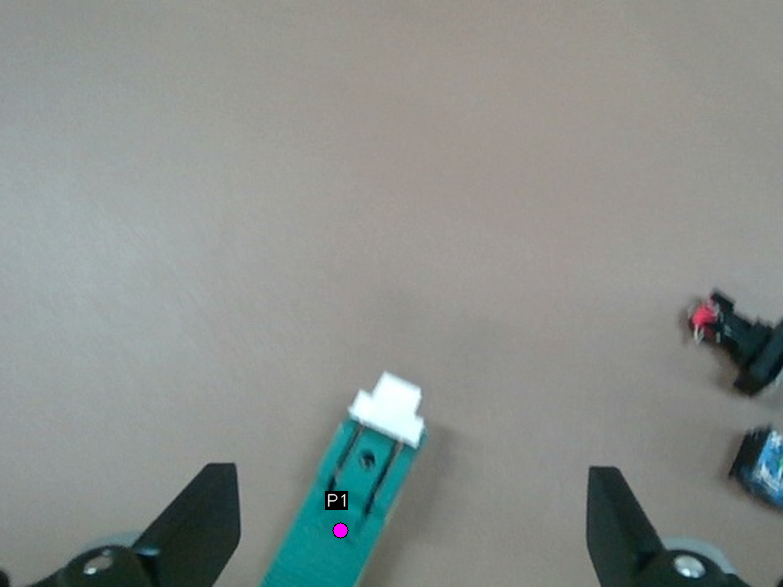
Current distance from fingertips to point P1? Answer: The gap is 15.9 cm.
